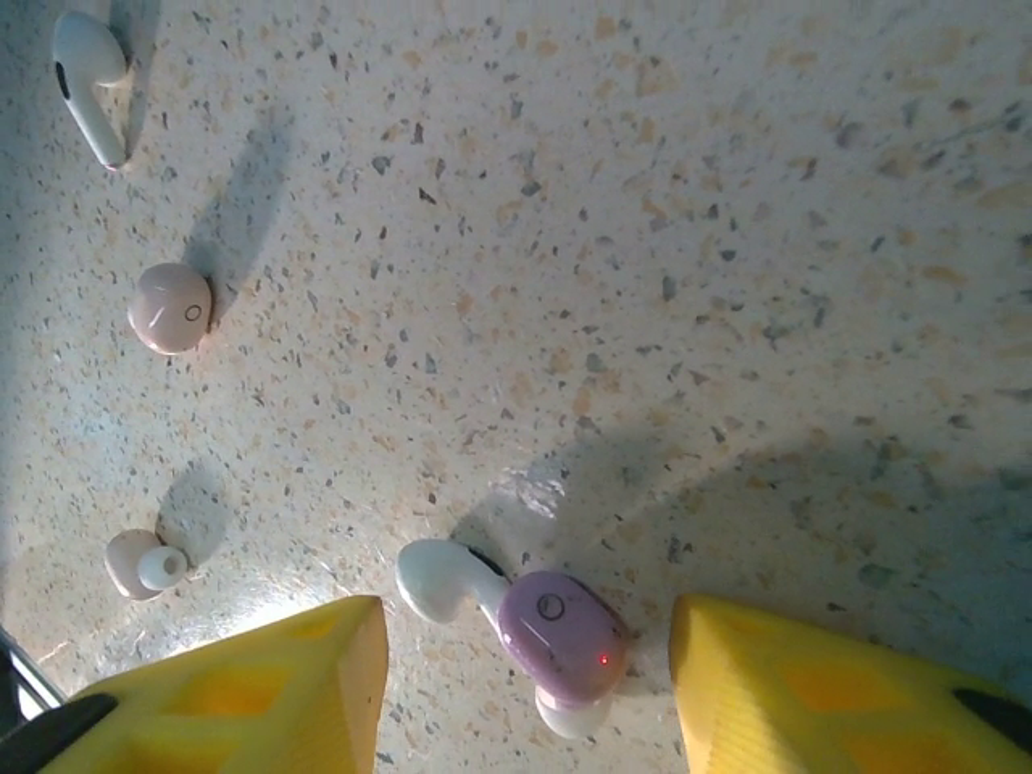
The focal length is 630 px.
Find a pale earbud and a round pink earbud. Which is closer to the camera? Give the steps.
Pale earbud: at (142, 565), depth ~ 17.6 cm
Round pink earbud: at (170, 308), depth ~ 13.9 cm
Compare the depths: 13.9 < 17.6
Closer to the camera: round pink earbud
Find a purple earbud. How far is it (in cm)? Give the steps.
Pixel: (563, 634)
Endpoints: (431, 539), (610, 692)
Size in the image = sqrt((610 - 431)**2 + (692 - 539)**2) = 235 px
Actual size ~ 3.9 cm
Distance = focal length * actual size / size in the image = 630 * 3.9 / 235 = 10.5 cm
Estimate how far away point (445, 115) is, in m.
0.100
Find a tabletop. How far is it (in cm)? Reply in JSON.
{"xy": [726, 242], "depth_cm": 8.0}
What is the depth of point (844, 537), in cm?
7.9
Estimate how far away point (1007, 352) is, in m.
0.066
